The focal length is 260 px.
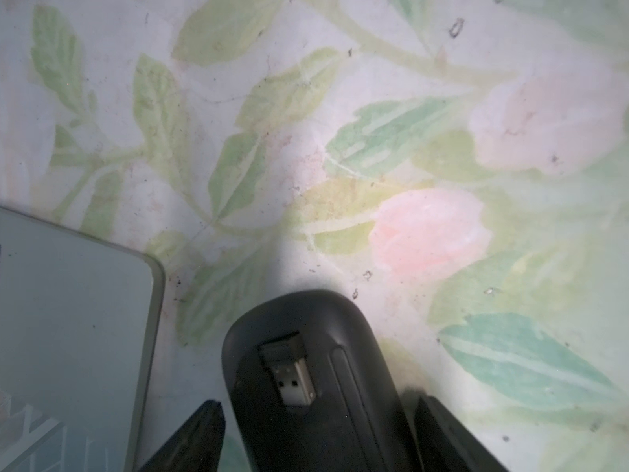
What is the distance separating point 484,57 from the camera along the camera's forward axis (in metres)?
0.088

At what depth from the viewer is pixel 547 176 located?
84 millimetres

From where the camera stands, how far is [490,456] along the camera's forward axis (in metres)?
0.060

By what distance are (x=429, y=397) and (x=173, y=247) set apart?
0.372 ft

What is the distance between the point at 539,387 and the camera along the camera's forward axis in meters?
0.083

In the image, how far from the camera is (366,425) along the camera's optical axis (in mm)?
71

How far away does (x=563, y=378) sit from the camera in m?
0.082

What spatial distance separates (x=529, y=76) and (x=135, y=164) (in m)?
0.151

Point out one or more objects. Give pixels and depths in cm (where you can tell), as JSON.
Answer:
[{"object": "wireless mouse receiver", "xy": [290, 375], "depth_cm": 7.4}, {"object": "black mouse", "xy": [319, 314]}]

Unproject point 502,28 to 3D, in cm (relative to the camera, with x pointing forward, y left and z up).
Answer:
(8.7, -6.0, 6.2)

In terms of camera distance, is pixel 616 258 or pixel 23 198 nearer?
pixel 616 258

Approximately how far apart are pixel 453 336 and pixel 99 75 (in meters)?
0.177

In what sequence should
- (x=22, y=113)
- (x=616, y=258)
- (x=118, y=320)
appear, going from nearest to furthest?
(x=616, y=258)
(x=118, y=320)
(x=22, y=113)

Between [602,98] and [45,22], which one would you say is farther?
[45,22]

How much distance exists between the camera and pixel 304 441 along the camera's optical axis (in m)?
0.074

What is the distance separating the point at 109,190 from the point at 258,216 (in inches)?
2.84

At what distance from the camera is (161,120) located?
4.59 inches

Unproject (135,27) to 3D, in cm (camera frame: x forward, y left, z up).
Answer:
(11.9, 7.6, 8.2)
